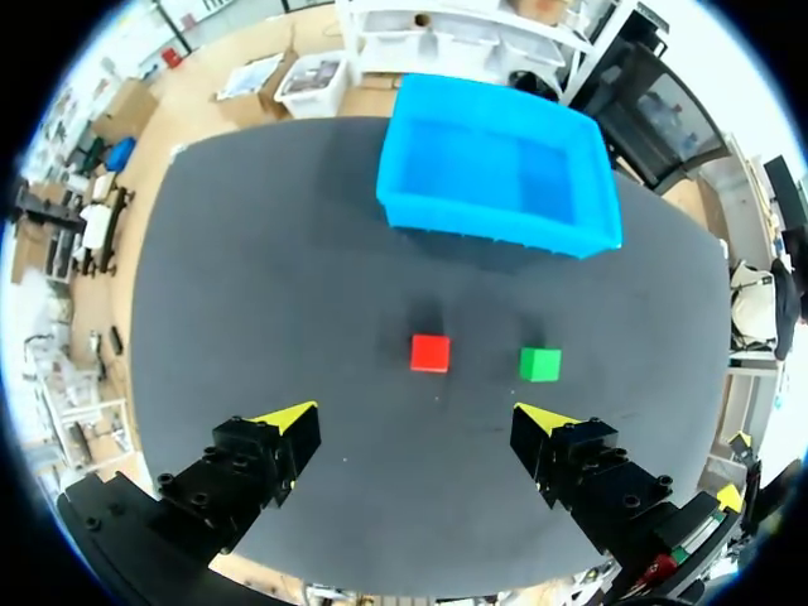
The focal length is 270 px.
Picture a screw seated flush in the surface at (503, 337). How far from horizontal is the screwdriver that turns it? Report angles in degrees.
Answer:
90°
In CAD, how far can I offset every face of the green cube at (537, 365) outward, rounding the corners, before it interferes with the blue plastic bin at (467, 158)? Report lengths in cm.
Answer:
9.5 centimeters
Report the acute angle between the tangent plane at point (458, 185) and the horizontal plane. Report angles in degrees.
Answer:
0°
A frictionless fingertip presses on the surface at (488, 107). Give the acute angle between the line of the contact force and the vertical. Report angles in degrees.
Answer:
87°
